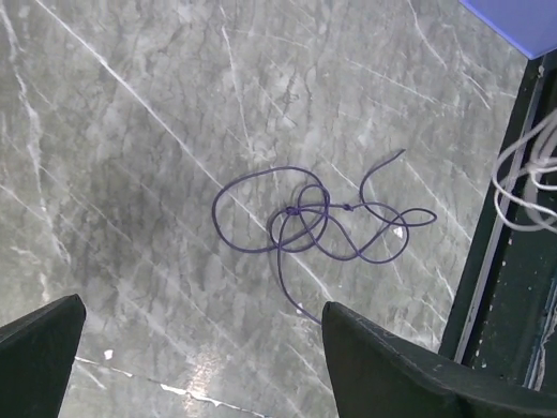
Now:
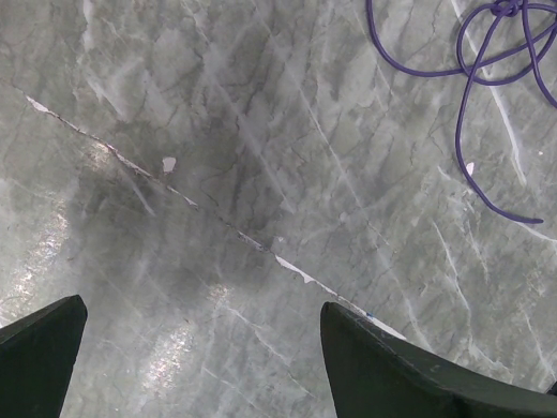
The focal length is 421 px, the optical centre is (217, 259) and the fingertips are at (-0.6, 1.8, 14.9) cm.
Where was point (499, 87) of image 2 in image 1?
[300, 254]
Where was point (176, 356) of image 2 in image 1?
out of view
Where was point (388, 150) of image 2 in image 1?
[244, 310]
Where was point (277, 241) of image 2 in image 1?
[190, 384]
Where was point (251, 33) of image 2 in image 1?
[142, 267]
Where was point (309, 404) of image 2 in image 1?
out of view
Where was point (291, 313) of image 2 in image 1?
out of view
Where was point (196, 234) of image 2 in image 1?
[135, 393]
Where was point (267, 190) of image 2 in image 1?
[174, 354]
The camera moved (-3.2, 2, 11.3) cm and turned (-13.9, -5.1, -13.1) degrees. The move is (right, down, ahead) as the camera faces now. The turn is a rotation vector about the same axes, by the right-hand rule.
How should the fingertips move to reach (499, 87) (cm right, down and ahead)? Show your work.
Match in image 1: (300, 254)
Lens distortion: small
Corrected for the turn = (300, 254) rotated by (13.9, 5.1, 13.1) degrees = (353, 174)
Parallax in x = 353 - 499 = -146 px
Pixels from centre = 353 - 217 = 136 px
Depth = (focal length × move right - pixels from centre × move ahead) / parallax = (421 × (-3.2) - 136 × 11.3) / (-146) = (-1347.2 - 1536.8) / (-146) = -2884 / (-146) = 19.8 cm
Right of the camera ≈ 13.5 cm
Down from the camera ≈ -8.2 cm
Offset = (right, down, depth) - fingertips = (13.5, -8.2, 19.8) - (-0.6, 1.8, 14.9) = (14.1, -10.0, 4.9) cm
Is that point where the fingertips would close? no
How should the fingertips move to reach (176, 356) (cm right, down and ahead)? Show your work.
Match in image 1: out of view, so can't triangulate
Estimated depth ≈ 20.5 cm
Right of the camera = (x - centre x) × depth / focal length = (176 - 217) × 20.5 / 421 = -2.0 cm
Down from the camera = (y - centre y) × depth / focal length = (356 - 259) × 20.5 / 421 = 4.7 cm
Offset = (right, down, depth) - fingertips = (-2.0, 4.7, 20.5) - (-0.6, 1.8, 14.9) = (-1.4, 2.9, 5.6) cm
Is that point where the fingertips would close? no
